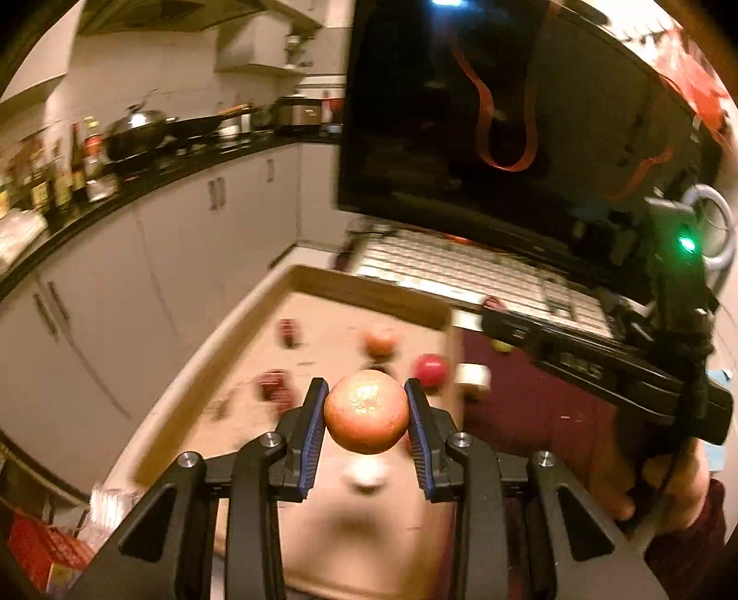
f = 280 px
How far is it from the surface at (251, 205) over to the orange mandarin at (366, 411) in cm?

About 136.1 cm.

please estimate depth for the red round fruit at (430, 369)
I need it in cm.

About 25.2 cm.

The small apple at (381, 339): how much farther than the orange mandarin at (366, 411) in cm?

About 17.7 cm.

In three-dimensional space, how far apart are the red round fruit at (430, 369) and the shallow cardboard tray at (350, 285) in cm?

About 14.2 cm.

